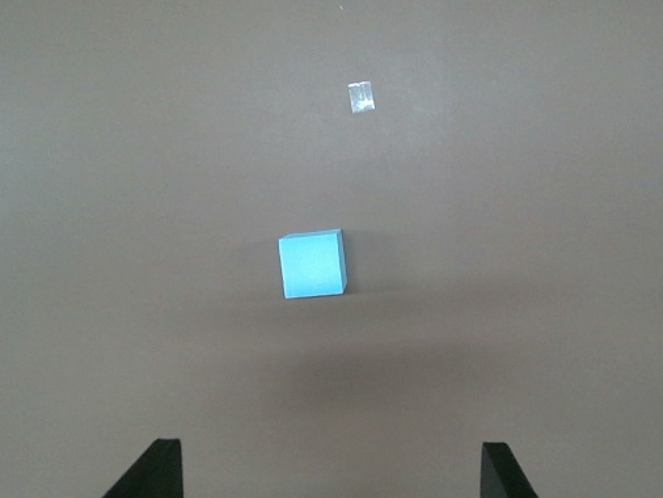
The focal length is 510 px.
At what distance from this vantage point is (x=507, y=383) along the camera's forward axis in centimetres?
56.6

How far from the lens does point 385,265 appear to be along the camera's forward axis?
561mm

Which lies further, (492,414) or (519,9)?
(492,414)

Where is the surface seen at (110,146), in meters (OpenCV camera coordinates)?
(-0.240, -0.112, 0.571)

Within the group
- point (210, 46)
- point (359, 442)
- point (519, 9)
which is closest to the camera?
point (519, 9)

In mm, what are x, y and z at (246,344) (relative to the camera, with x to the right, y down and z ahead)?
(-96, 110, 590)

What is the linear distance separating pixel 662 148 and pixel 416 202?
0.266 metres

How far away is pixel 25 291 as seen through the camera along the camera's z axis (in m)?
0.607

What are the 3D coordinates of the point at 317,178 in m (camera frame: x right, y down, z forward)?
(-0.014, -0.076, 0.554)

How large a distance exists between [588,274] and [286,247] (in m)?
0.331

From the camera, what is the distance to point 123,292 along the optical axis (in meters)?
0.595

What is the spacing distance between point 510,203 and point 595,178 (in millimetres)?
93

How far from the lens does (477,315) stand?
0.559 m

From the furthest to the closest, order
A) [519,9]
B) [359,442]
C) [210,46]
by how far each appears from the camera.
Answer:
[359,442] → [210,46] → [519,9]

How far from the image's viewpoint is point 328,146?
0.548 meters

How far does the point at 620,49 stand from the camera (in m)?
0.502

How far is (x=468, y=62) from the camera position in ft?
1.705

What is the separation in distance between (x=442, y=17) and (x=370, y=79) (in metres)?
0.095

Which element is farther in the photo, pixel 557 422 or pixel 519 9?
pixel 557 422

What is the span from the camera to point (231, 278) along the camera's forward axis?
1.905 ft

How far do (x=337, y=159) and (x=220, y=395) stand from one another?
0.306 meters

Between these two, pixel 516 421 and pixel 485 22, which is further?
pixel 516 421

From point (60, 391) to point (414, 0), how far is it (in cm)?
59.7
